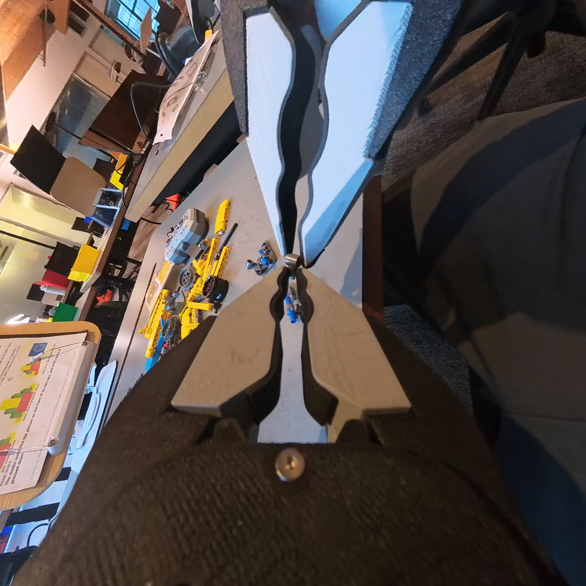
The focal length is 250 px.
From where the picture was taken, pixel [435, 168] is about 0.260 meters away.
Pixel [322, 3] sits 0.099 meters from the camera.
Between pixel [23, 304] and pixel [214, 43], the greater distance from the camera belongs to pixel [23, 304].
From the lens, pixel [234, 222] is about 0.359 meters away.
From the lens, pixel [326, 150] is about 0.102 meters away.
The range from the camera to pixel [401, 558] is 0.039 meters.
